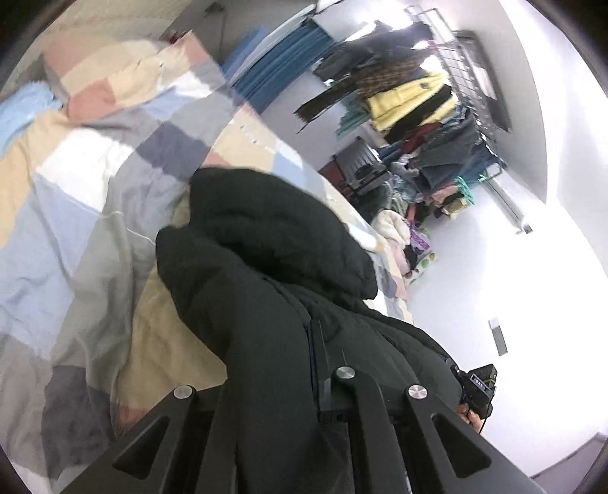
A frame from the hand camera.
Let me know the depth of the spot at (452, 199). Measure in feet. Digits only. 6.1
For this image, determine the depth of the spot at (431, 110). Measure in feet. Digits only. 3.7
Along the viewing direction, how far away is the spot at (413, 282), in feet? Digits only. 7.3
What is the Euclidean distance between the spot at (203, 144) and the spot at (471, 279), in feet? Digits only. 7.5
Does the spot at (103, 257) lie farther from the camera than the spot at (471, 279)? no
